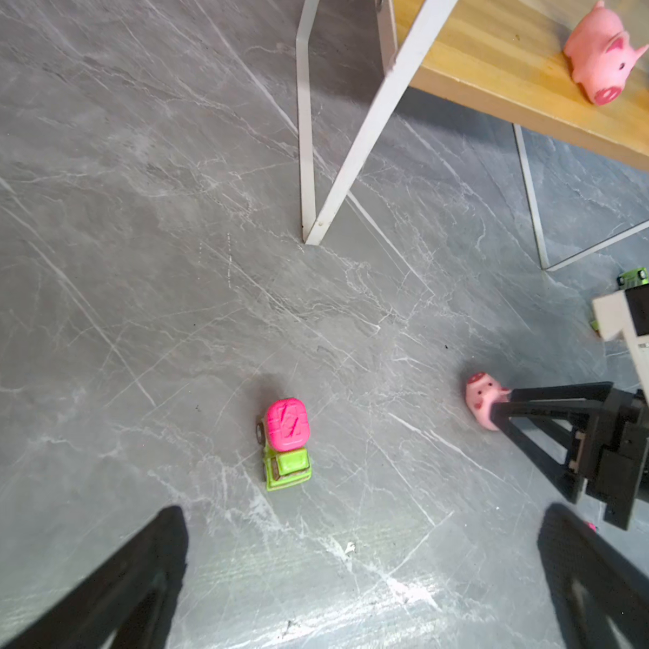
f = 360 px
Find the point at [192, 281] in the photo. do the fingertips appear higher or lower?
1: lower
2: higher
1
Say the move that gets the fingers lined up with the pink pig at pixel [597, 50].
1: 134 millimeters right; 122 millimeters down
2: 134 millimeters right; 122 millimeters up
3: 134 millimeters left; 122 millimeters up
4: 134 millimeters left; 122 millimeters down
2
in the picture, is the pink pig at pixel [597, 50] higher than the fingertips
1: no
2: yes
2
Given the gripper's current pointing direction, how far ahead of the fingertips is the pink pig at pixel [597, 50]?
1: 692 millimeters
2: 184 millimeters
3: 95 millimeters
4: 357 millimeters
2
